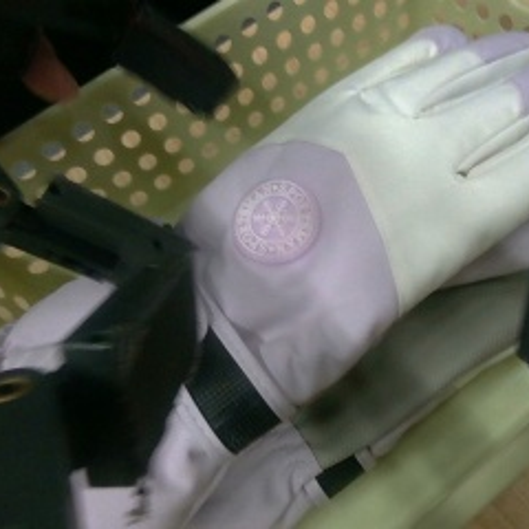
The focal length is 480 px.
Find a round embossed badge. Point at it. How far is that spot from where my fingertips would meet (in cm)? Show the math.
Where the fingertips would meet: pixel (350, 292), depth ≈ 11.2 cm
Round embossed badge: pixel (278, 210), depth ≈ 16.1 cm
Ahead = object depth - fingertip depth = 16.1 - 11.2 = 4.9 cm
Right of the fingertips ≈ -2.0 cm
Down from the fingertips ≈ -2.4 cm
Straight-line distance = sqrt(ahead^2 + right^2 + down^2) = sqrt(4.9^2 + (-2.0)^2 + (-2.4)^2) = 5.8 cm
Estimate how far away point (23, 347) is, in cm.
15.9
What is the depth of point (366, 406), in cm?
16.6
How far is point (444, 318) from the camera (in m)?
0.175
